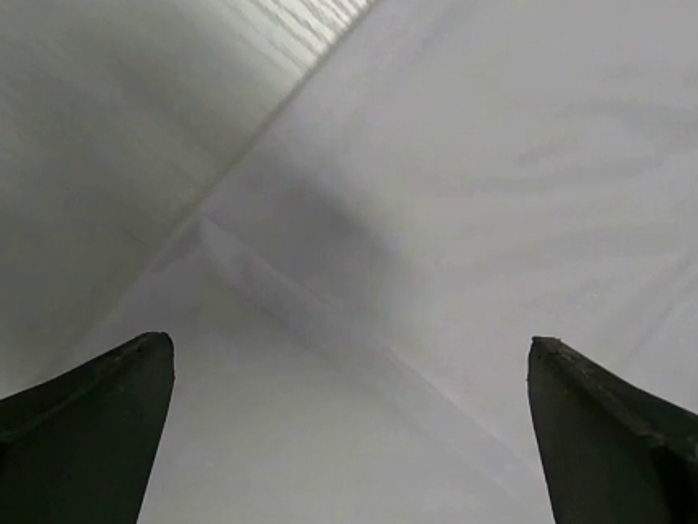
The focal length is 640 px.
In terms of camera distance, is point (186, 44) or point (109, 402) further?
point (186, 44)

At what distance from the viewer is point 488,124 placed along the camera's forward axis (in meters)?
0.216

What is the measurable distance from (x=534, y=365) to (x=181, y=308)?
4.87 inches

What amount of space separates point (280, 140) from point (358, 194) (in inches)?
1.25

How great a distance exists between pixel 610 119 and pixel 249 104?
12.7 cm

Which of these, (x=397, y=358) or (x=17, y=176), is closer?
(x=17, y=176)

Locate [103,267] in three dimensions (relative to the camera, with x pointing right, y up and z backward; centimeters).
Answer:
(-7.8, -0.2, -20.7)

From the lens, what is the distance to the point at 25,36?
0.179m

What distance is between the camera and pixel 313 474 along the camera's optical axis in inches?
10.02

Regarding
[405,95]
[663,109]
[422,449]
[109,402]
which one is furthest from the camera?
[422,449]

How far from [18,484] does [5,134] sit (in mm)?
131

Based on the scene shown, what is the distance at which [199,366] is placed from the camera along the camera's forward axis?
227mm

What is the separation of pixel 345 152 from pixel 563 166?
3.17 inches

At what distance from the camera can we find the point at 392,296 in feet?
0.762

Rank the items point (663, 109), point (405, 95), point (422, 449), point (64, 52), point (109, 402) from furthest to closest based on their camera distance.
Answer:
point (422, 449), point (663, 109), point (405, 95), point (64, 52), point (109, 402)

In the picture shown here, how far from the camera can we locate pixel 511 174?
22.5 centimetres

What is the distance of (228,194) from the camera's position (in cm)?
20.6

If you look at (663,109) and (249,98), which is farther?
(663,109)

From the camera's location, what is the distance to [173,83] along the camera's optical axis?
191mm

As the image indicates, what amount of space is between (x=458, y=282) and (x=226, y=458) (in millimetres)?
110

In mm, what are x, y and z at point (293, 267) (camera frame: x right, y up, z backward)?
(-19, -2, -220)

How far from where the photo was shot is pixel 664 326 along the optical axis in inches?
10.46

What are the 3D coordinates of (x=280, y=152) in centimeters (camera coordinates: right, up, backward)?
(-2.1, 3.5, -20.5)
